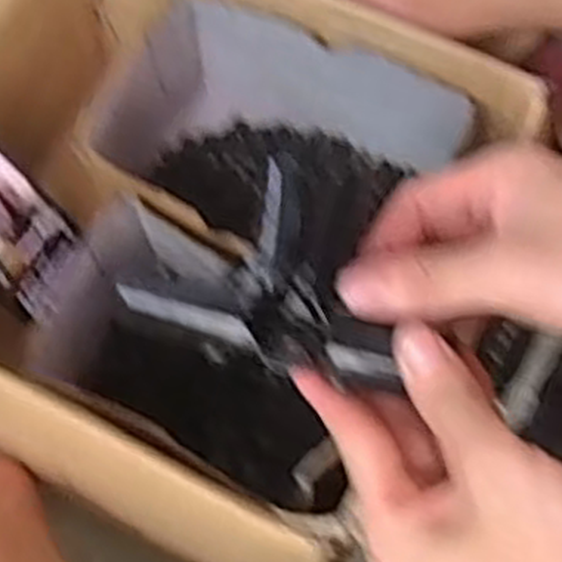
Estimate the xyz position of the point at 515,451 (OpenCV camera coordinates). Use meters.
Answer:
(0.076, 0.055, 0.315)

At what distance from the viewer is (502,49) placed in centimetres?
67.0

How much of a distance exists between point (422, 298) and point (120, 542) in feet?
0.97

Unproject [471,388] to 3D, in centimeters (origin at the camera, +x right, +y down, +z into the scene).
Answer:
(6.6, 3.7, 33.7)

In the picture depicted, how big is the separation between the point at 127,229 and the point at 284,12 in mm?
169

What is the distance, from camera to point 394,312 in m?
0.35

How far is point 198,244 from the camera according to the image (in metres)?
0.54

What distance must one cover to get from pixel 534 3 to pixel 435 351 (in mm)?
319

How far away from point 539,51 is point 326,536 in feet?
1.30

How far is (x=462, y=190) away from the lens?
37.2 cm

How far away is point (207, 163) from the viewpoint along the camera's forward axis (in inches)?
25.33

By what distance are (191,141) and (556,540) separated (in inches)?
17.15

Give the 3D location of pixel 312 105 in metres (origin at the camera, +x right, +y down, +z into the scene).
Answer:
(0.022, -0.121, 0.643)

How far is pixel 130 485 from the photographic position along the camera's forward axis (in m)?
0.47

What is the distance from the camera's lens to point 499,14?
23.19 inches

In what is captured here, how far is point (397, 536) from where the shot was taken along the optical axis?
33.2 centimetres

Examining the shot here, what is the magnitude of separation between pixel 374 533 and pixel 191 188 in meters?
0.34

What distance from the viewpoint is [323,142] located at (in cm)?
66.4
